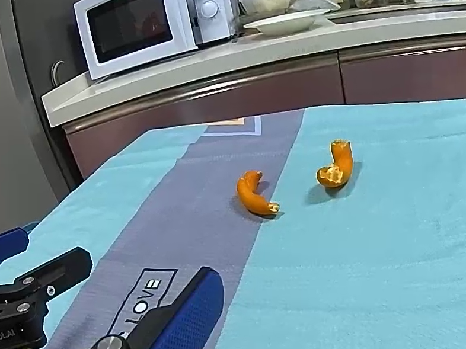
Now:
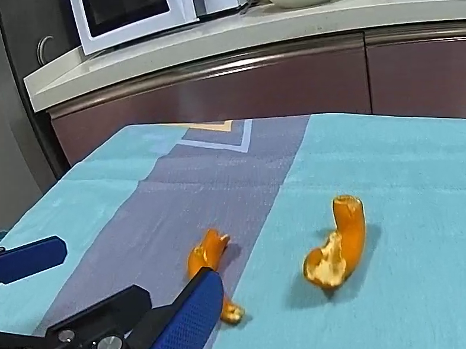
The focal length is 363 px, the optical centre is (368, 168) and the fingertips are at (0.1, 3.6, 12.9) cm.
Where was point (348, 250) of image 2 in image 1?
[343, 169]
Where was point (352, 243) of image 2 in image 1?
[345, 167]
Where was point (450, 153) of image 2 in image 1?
[409, 122]
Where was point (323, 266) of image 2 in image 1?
[328, 175]
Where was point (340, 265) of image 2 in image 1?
[338, 176]
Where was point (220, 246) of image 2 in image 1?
[256, 178]
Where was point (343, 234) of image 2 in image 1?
[338, 162]
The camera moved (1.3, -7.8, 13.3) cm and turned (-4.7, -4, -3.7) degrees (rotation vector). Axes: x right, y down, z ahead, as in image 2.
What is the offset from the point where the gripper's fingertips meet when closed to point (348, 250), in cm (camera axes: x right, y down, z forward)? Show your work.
Same point in image 1: (343, 169)
Lens distortion: small
With the camera's turn undone = (343, 169) rotated by (4.7, 4, 3.7) degrees = (369, 138)
Disparity in y = 138 - 250 = -112 px
Pixels from centre = 138 - 168 = -30 px
Depth = (focal length × move down - pixels from centre × move ahead) / disparity = (363 × (-7.8) - (-30) × 13.3) / (-112) = (-2831.4 - (-399)) / (-112) = -2432.4 / (-112) = 21.7 cm
Right of the camera = (x - centre x) × depth / focal length = (348 - 368) × 21.7 / 363 = -1.2 cm
Down from the camera = (y - centre y) × depth / focal length = (250 - 168) × 21.7 / 363 = 4.9 cm
From the fingertips = (right, down, depth) - fingertips = (-1.2, 4.9, 21.7) - (0.1, 3.6, 12.9) = (-1.3, 1.3, 8.8) cm
Between the fingers? no
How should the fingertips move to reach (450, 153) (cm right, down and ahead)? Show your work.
Same point in image 1: (409, 122)
Lens distortion: small
With the camera's turn undone = (409, 122) rotated by (4.7, 4, 3.7) degrees = (440, 94)
Disparity in y = 94 - 153 = -59 px
Pixels from centre = 94 - 168 = -74 px
Depth = (focal length × move down - pixels from centre × move ahead) / disparity = (363 × (-7.8) - (-74) × 13.3) / (-59) = (-2831.4 - (-984.2)) / (-59) = -1847.2 / (-59) = 31.3 cm
Right of the camera ≈ 7.3 cm
Down from the camera ≈ -1.4 cm
From the fingertips = (right, down, depth) - fingertips = (7.3, -1.4, 31.3) - (0.1, 3.6, 12.9) = (7.2, -5.0, 18.4) cm
Between the fingers? no
